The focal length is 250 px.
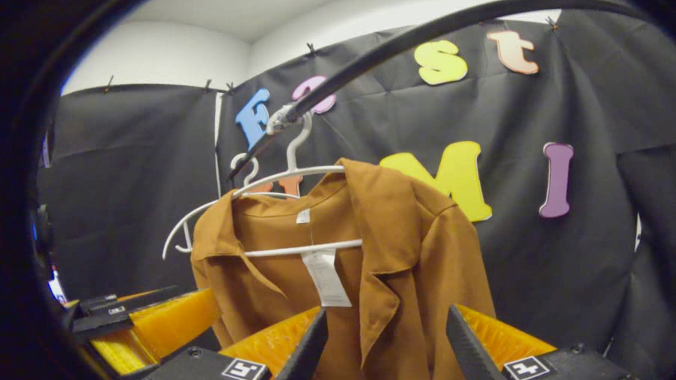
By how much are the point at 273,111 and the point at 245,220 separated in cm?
80.6

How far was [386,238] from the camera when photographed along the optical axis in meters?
0.217

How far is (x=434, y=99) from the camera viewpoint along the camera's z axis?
29.70 inches

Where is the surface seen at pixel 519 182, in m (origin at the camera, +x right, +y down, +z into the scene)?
(0.584, -0.044, 0.629)

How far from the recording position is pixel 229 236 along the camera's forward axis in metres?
0.258

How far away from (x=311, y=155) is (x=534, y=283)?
3.302 ft

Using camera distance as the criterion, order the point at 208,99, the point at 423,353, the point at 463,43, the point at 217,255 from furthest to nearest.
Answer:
the point at 208,99 > the point at 463,43 > the point at 217,255 > the point at 423,353

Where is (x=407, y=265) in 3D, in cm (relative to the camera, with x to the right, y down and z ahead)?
(6.5, 8.2, 21.2)

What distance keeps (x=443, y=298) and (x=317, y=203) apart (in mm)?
182

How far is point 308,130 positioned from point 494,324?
0.875 feet

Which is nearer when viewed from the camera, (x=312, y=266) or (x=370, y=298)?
(x=370, y=298)

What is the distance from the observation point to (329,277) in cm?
25.0

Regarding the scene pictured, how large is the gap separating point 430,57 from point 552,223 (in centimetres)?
84.8

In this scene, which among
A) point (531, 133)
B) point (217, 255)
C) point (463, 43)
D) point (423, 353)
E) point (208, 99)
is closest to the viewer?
point (423, 353)

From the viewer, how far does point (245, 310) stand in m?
0.262

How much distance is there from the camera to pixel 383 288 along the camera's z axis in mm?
207

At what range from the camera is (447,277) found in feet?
0.674

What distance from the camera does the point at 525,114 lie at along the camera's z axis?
0.624 meters

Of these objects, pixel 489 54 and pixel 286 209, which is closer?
pixel 286 209

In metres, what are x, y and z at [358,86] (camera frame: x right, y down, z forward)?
(0.059, -0.460, 0.863)

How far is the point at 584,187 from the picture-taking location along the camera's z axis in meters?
0.522

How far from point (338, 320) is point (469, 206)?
2.053 ft

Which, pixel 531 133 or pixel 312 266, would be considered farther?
pixel 531 133
